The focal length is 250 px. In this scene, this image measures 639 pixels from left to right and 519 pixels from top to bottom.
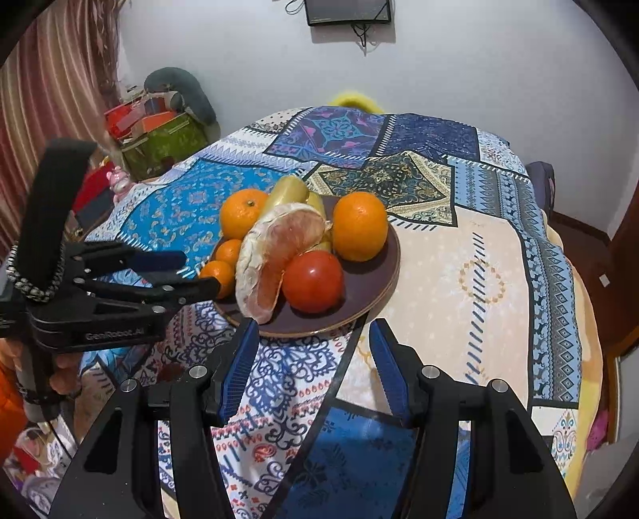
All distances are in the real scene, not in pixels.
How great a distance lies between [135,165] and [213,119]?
1.963 feet

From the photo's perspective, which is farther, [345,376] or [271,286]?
[271,286]

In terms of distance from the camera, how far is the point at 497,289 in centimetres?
19.3

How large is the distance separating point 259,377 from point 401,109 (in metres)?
1.306

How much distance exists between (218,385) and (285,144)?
0.473 meters

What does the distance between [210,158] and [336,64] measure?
966mm

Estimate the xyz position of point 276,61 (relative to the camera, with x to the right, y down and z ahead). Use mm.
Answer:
(-190, -1086, 977)

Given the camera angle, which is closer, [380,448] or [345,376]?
[380,448]

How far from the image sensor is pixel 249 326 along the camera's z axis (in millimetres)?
109

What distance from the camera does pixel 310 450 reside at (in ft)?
0.436

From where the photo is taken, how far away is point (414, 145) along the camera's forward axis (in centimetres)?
38.2

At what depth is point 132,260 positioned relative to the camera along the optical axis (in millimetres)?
160

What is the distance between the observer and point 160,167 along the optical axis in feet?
3.855

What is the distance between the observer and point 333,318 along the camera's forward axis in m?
0.187

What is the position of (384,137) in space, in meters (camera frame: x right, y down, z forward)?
(0.152, -0.266, 0.454)

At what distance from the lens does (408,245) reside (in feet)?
0.819

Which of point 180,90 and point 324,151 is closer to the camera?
point 324,151

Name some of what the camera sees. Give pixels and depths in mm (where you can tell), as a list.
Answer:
- long yellow-green fruit (286, 191): 222 mm
- red tomato (314, 280): 181 mm
- dark brown plate (383, 272): 210 mm
- round table (499, 239): 232 mm
- dark screen (347, 10)
- peeled pomelo wedge (276, 255): 192 mm
